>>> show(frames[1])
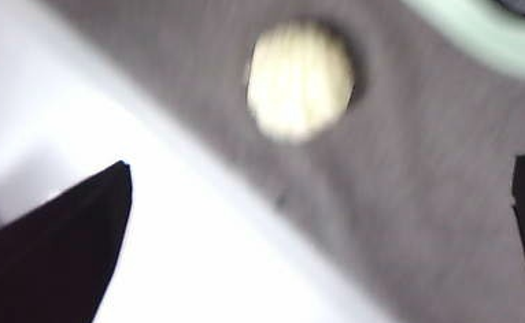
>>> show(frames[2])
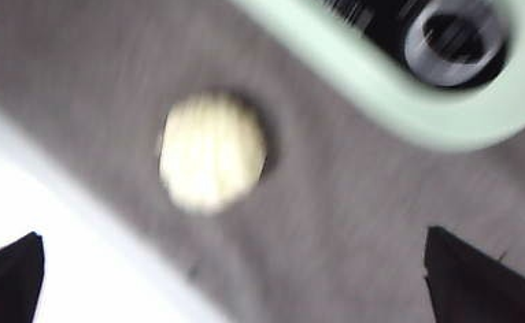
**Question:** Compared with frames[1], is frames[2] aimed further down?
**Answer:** no

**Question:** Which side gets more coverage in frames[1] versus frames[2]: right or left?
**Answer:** left

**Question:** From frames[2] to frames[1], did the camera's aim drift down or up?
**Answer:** down

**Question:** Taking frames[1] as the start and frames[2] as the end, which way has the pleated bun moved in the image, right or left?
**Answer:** left

